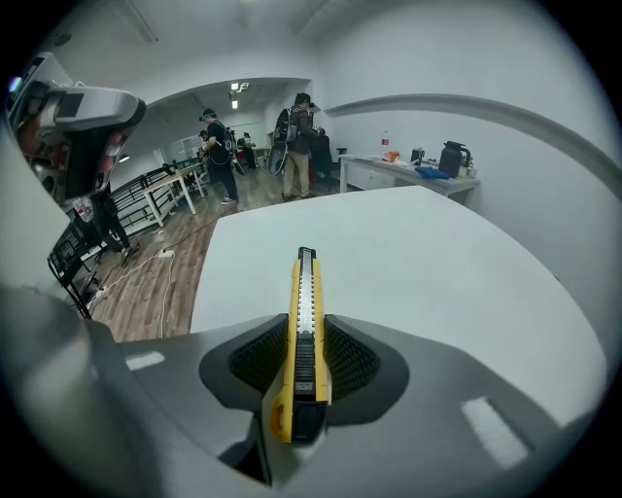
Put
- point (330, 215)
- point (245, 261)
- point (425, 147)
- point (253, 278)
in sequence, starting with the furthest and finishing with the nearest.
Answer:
point (425, 147)
point (330, 215)
point (245, 261)
point (253, 278)

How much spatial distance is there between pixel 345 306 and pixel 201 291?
0.167 meters

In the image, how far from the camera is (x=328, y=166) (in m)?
2.416

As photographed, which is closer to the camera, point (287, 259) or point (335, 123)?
point (287, 259)

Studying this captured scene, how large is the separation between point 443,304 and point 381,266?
82 millimetres

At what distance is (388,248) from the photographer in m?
0.190

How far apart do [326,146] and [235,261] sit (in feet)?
8.799

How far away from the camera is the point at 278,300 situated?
14.1 cm

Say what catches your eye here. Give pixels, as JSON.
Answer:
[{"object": "slim yellow-and-black plastic utility knife", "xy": [303, 320]}]

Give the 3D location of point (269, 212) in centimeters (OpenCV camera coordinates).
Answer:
(-8.4, -7.0, 28.8)

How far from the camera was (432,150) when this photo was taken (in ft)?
3.629

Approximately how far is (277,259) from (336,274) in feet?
0.255

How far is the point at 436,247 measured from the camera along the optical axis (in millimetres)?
184

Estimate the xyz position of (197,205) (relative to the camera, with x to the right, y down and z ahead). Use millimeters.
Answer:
(-2084, -758, 2260)

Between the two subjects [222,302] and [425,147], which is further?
[425,147]

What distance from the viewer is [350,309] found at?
0.422 feet

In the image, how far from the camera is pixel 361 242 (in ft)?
0.664

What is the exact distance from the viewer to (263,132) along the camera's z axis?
374.5 cm
